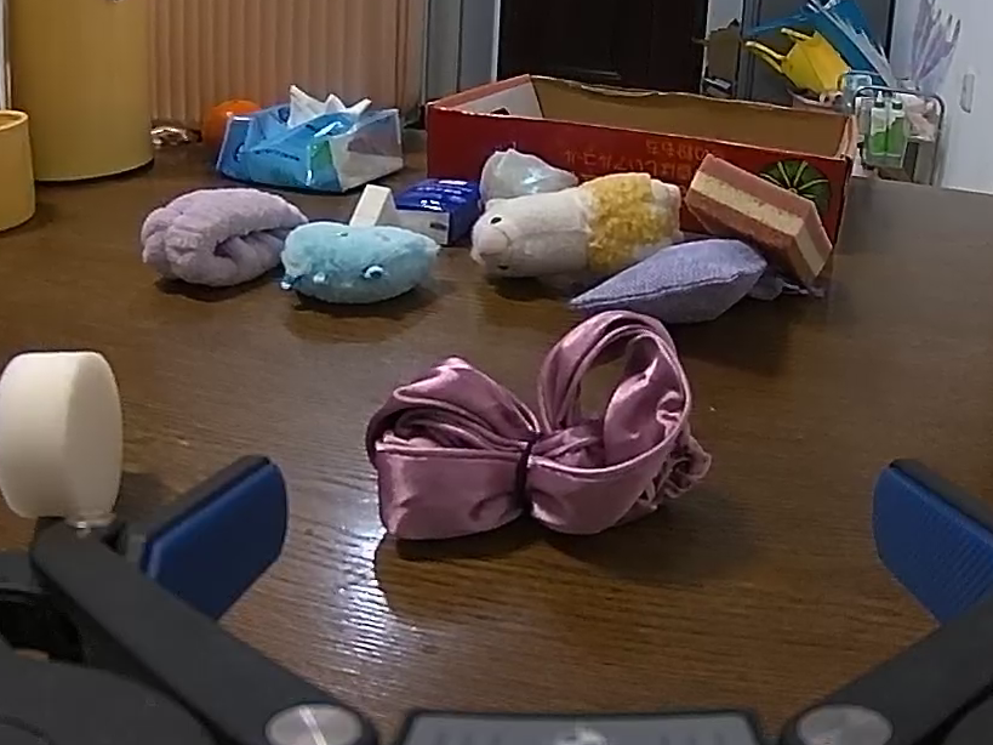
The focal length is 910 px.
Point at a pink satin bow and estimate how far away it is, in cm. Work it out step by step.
Pixel: (543, 449)
Edges: (378, 489), (691, 395)
Size in the image = √((691 - 378)² + (489 - 395)²) = 327 px
Physical size ≈ 10.8 cm
Depth = focal length · physical size / size in the image = 910 · 10.8 / 327 = 30.1 cm
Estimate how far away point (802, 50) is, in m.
2.863
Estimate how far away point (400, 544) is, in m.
0.295
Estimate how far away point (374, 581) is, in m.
0.274
